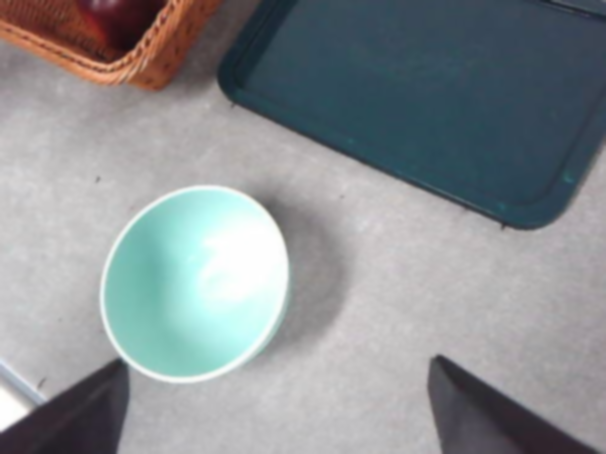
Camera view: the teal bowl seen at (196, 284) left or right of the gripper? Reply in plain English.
Left, judging by the image.
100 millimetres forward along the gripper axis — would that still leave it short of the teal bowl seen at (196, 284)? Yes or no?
Yes
